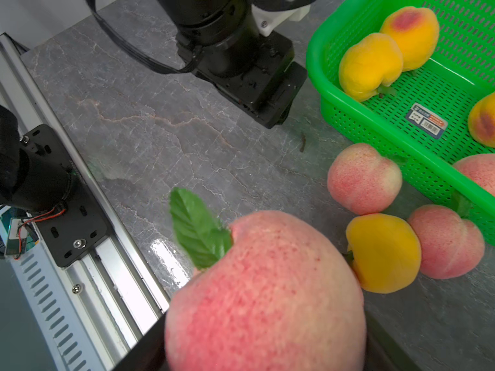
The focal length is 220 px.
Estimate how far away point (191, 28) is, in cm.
14.8
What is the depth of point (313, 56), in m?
0.255
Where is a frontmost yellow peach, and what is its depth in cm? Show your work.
Location: (370, 66)
Opposite edges: (354, 45), (382, 85)
Apparent size = √((382 − 354)² + (85 − 45)²) = 49 px
Physical size ≈ 6.1 cm
Depth = focal length × physical size ÷ apparent size = 220 × 6.1 ÷ 49 = 27.4 cm
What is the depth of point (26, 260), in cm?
28.4
